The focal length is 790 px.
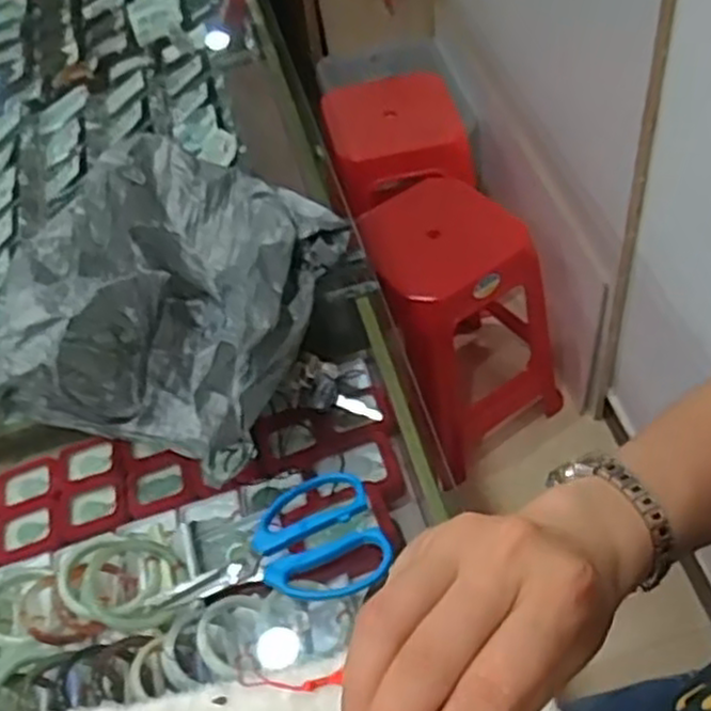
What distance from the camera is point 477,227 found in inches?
58.33

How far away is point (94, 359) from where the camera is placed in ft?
2.519

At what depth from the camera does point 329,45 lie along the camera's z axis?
2366 mm

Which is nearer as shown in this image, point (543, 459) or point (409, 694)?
point (409, 694)

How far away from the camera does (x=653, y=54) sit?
1.169 meters

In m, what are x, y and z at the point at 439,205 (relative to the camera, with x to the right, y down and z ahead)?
(0.168, -0.282, 1.570)

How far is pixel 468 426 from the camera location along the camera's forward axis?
1.663 meters

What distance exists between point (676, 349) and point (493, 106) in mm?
813

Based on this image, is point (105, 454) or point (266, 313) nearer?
point (266, 313)

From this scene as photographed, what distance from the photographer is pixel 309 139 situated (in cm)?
108.5

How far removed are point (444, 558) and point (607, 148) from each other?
128.9 cm

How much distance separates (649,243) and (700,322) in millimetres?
177

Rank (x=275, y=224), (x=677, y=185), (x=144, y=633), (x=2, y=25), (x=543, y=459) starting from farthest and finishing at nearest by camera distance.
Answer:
(x=543, y=459)
(x=2, y=25)
(x=677, y=185)
(x=275, y=224)
(x=144, y=633)

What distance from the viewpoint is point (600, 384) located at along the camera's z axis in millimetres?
1688

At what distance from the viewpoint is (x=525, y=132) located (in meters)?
1.662

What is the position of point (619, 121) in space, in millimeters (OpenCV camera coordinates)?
(440, -382, 1330)

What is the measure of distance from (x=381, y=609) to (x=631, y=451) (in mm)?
158

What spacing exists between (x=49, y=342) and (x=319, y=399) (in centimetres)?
21.1

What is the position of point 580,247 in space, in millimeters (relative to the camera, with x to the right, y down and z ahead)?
(452, -214, 1583)

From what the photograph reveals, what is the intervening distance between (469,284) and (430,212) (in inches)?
8.33

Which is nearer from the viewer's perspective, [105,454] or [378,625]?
[378,625]

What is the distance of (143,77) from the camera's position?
123.8 centimetres

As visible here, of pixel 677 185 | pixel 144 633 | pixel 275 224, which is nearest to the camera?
pixel 144 633
